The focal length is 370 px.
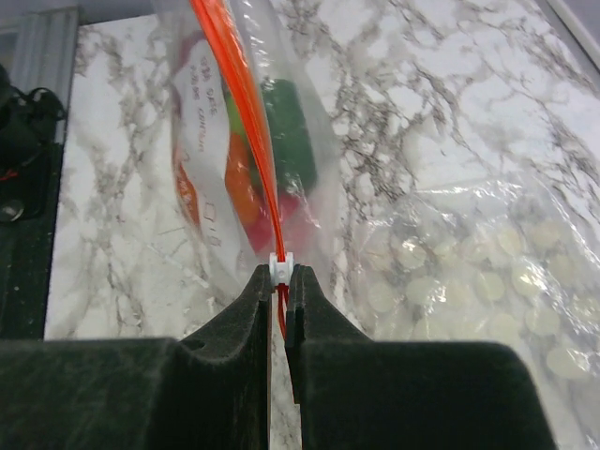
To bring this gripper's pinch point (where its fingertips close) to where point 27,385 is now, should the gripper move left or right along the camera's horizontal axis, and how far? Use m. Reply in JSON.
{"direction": "left", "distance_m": 0.017}

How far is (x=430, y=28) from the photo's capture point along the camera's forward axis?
53.9cm

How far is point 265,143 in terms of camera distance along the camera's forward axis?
15.3cm

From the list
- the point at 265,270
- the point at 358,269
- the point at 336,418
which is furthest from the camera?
the point at 358,269

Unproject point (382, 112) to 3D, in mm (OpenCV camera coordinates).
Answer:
(104, -147, 477)

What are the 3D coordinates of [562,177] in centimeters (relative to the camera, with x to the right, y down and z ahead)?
(30.3, -5.7, 42.5)

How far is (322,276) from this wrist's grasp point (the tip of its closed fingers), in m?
0.24

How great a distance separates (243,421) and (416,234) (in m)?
0.37

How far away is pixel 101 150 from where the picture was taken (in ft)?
1.55

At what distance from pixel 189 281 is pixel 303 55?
353 mm

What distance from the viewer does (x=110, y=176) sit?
45.6 cm

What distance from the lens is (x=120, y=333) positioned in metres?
0.37

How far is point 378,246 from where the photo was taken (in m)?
0.40

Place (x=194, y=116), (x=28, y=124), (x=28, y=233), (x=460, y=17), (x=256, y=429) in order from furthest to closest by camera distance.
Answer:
1. (x=460, y=17)
2. (x=28, y=124)
3. (x=28, y=233)
4. (x=194, y=116)
5. (x=256, y=429)

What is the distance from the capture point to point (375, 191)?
429mm

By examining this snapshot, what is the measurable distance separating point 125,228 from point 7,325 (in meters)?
0.15

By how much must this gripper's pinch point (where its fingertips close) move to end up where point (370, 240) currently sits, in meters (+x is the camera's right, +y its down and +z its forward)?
(0.082, -0.003, 0.254)

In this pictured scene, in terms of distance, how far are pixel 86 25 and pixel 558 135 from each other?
2.304 ft

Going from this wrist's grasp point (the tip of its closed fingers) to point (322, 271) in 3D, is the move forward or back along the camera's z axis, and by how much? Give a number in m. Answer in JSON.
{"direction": "forward", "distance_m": 0.242}

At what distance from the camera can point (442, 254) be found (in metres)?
0.39

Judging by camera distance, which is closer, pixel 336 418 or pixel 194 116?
pixel 336 418

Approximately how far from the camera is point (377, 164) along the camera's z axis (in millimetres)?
444

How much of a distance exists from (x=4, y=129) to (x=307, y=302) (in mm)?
477

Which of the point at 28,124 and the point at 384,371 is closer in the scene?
the point at 384,371

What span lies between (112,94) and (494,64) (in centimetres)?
53.3

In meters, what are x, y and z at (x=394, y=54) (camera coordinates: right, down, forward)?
(0.131, -0.243, 0.519)

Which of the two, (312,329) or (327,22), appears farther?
(327,22)
